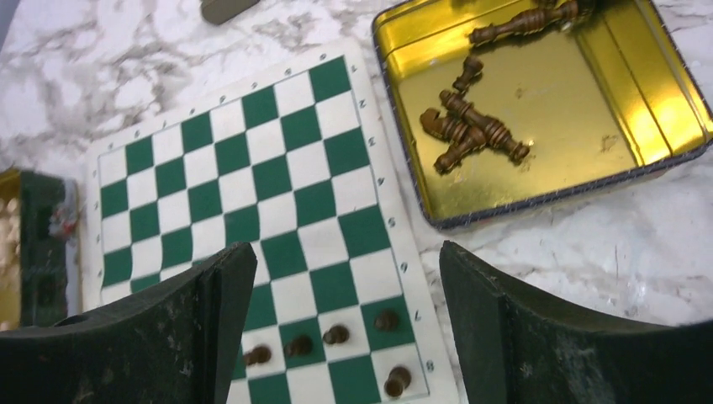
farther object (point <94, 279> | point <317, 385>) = point <94, 279>
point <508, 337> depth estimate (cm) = 8.0
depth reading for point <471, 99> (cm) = 29.4
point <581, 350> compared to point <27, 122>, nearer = point <581, 350>
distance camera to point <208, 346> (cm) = 10.3
